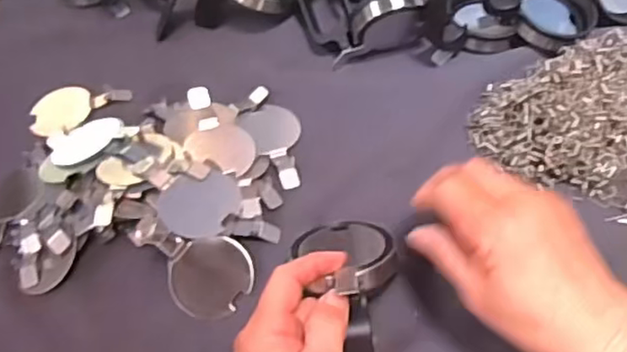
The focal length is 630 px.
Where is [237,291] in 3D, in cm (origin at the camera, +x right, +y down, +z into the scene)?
(-5.2, 7.9, 42.9)

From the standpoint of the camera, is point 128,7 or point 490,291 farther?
point 128,7

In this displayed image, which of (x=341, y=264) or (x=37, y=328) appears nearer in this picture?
(x=341, y=264)

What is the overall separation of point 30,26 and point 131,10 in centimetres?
9.7

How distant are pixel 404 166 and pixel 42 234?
0.273 m

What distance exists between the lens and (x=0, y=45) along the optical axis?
1.982 ft

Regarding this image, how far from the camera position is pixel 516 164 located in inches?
18.02

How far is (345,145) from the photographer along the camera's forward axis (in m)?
0.504

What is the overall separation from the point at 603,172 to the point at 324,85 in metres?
0.235

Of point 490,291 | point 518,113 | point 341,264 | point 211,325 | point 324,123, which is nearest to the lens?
point 490,291

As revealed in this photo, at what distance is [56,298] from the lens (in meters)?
0.448

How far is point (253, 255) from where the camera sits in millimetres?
437

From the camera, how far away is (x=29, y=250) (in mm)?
457

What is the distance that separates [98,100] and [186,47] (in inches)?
3.75

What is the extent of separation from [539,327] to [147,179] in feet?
0.920

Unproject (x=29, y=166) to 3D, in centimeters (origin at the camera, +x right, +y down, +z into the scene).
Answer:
(-22.2, -0.8, 50.0)

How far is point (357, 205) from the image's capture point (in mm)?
472

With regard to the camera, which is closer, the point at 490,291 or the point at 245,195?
the point at 490,291

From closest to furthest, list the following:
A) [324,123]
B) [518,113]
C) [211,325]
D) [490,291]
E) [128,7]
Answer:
[490,291] < [211,325] < [518,113] < [324,123] < [128,7]

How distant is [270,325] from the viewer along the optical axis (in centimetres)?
34.4

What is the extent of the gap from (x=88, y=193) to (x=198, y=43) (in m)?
0.187

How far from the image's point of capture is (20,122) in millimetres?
538

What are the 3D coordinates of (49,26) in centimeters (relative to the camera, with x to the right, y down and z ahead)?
(-25.4, -14.4, 61.5)
